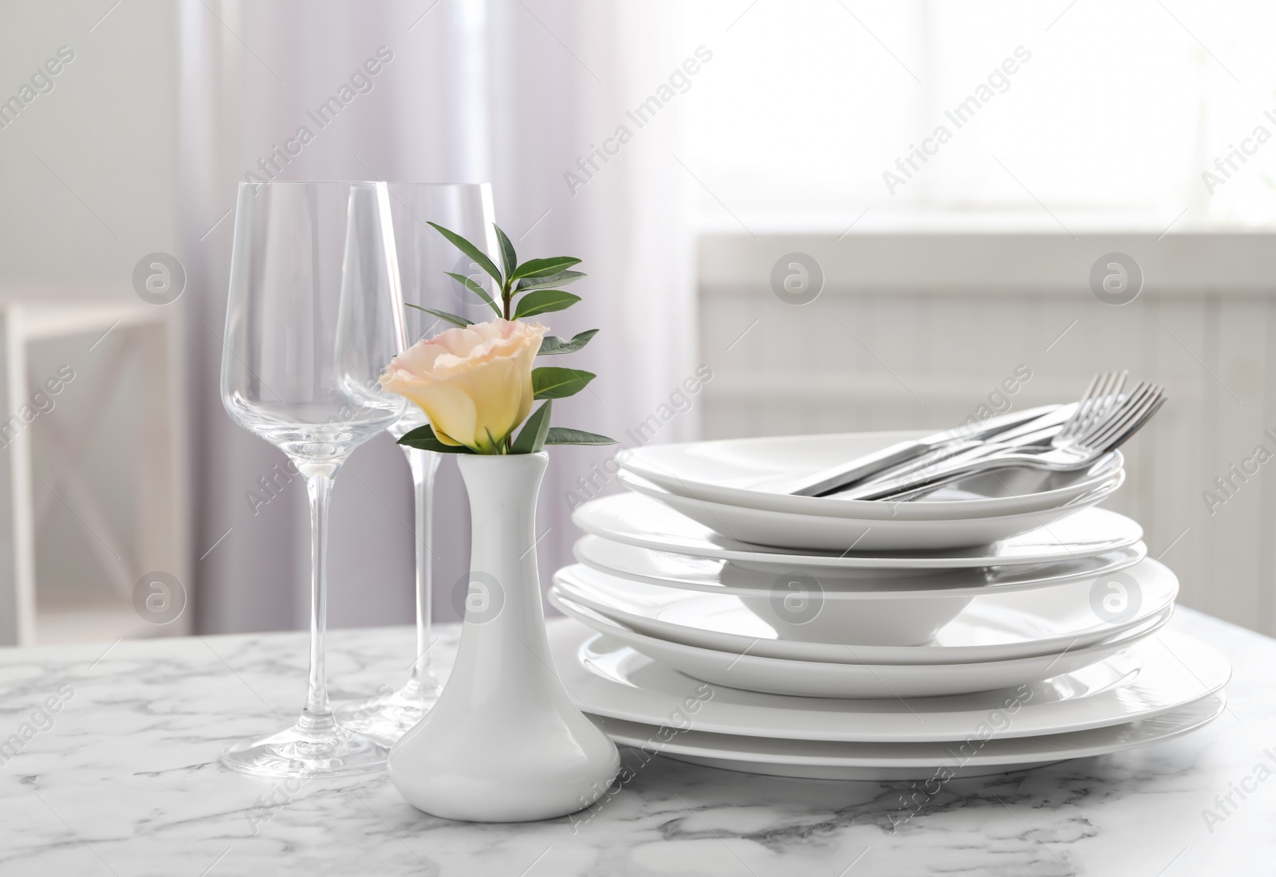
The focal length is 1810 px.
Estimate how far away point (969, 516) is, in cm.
69.1
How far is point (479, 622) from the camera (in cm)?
65.9
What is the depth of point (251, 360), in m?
0.697
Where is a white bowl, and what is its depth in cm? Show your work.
Location: (865, 528)
Edge pixels: (620, 478), (1107, 497)
Span in pixels = sqrt((1107 - 620)^2 + (497 - 478)^2) = 487 px
True span ≈ 18.7 cm
Distance = focal length * true span / span in pixels = 1810 * 18.7 / 487 = 69.5 cm
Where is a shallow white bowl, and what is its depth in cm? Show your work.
Location: (876, 621)
Edge pixels: (554, 585), (1167, 606)
Span in pixels = sqrt((1167 - 554)^2 + (606 - 585)^2) = 613 px
True span ≈ 24.6 cm
Distance = focal length * true span / span in pixels = 1810 * 24.6 / 613 = 72.6 cm
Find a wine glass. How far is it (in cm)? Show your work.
Location: (314, 391)
Edge pixels: (309, 774), (314, 182)
Span in pixels = sqrt((314 - 309)^2 + (774 - 182)^2) = 592 px
True span ≈ 22.8 cm
Distance = focal length * true span / span in pixels = 1810 * 22.8 / 592 = 69.7 cm
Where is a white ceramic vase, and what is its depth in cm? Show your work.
Location: (503, 679)
Edge pixels: (503, 455), (503, 819)
Span in pixels = 819 - 455 = 364 px
True span ≈ 13.2 cm
Distance = focal length * true span / span in pixels = 1810 * 13.2 / 364 = 65.6 cm
